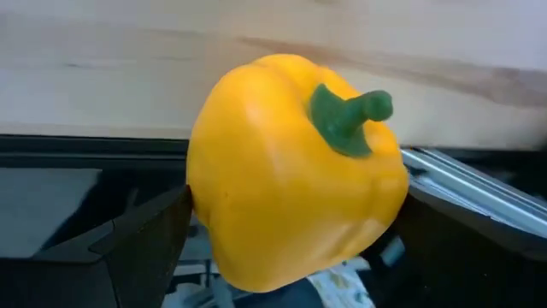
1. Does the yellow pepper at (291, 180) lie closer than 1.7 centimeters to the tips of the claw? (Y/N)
N
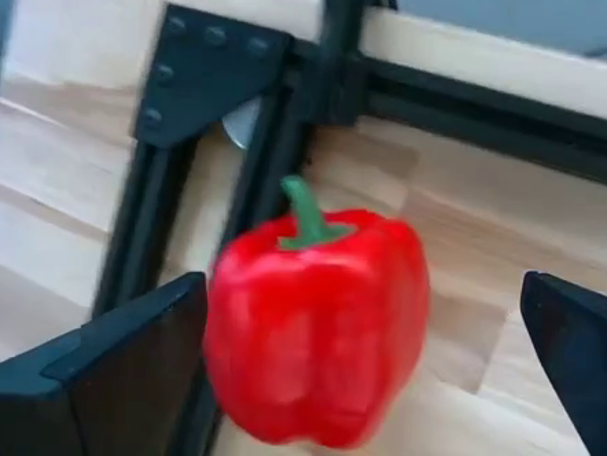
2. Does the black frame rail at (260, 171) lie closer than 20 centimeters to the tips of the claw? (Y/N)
Y
